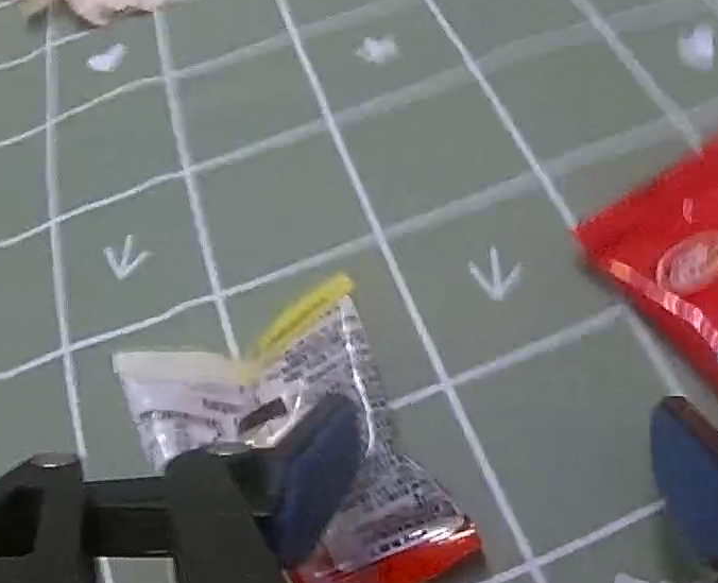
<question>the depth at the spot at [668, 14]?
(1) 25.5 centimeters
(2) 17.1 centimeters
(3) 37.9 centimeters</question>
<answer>1</answer>
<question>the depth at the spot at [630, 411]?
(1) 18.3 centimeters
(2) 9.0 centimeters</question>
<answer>1</answer>
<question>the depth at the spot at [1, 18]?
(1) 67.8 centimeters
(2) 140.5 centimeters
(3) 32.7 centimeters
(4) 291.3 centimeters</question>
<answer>3</answer>
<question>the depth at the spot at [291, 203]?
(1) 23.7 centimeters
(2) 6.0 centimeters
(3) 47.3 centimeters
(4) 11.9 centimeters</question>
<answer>1</answer>
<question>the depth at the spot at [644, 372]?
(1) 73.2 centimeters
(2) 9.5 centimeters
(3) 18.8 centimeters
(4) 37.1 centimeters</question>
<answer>3</answer>
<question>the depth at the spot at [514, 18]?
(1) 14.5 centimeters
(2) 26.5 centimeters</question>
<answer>2</answer>
